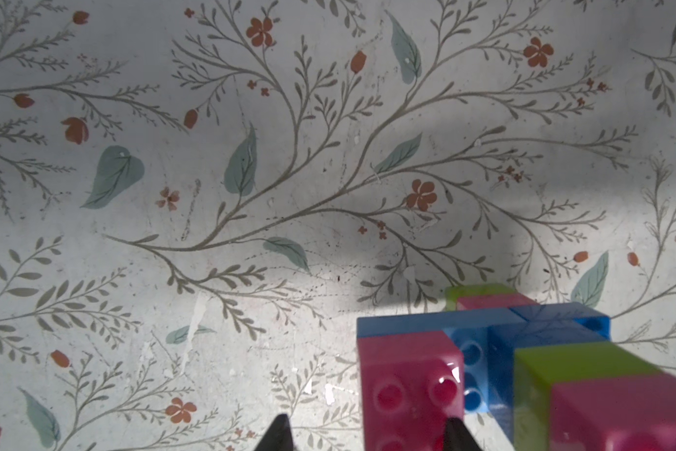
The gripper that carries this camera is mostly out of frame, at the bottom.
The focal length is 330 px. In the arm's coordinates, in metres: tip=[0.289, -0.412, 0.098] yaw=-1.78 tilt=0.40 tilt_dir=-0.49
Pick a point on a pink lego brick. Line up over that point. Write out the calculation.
Pink lego brick: pixel (409, 365)
Where the gripper would land: (378, 434)
Offset right in the picture ≈ 0.009 m
Offset up in the picture ≈ 0.018 m
Picture right, in the arm's axes = (cos(yaw), sin(yaw)) = (cos(-1.78), sin(-1.78)) = (-0.208, -0.978)
Picture up, in the arm's axes = (-sin(yaw), cos(yaw)) = (0.978, -0.208)
Move = offset right · picture right + offset up · picture up = 0.009 · (-0.208, -0.978) + 0.018 · (0.978, -0.208) = (0.016, -0.013) m
New position = tip + move = (0.289, -0.412) + (0.016, -0.013) = (0.305, -0.425) m
Length of the move = √(0.016² + (-0.013)²) = 0.021 m
Already lined up (within 0.02 m)? 0.021 ≥ 0.02, so no
